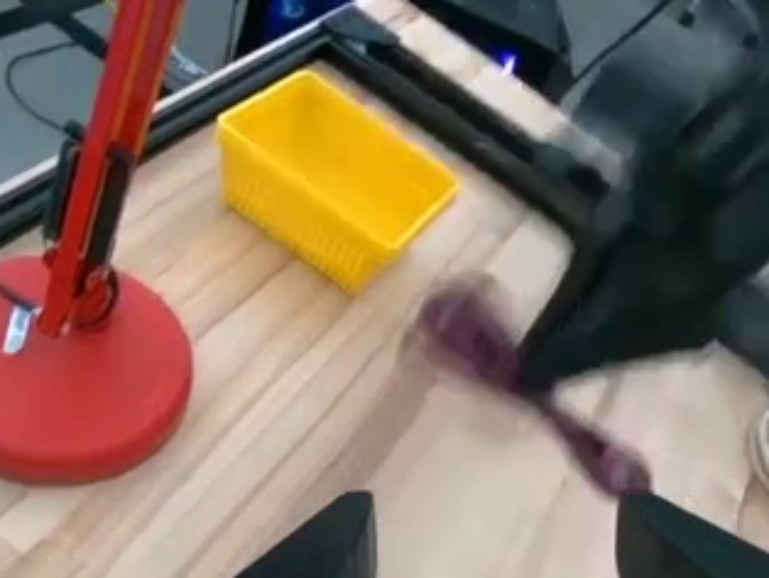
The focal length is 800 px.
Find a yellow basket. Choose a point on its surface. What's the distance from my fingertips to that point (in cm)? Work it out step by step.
Where the fingertips would meet: at (504, 533), depth ≈ 11.0 cm
Yellow basket: at (290, 182), depth ≈ 53.6 cm
Ahead = object depth - fingertip depth = 53.6 - 11.0 = 42.6 cm
Right of the fingertips ≈ -10.5 cm
Down from the fingertips ≈ -16.3 cm
Distance = sqrt(ahead^2 + right^2 + down^2) = sqrt(42.6^2 + (-10.5)^2 + (-16.3)^2) = 46.8 cm
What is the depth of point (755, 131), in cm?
28.2
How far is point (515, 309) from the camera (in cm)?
65.6
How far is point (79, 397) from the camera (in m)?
0.433
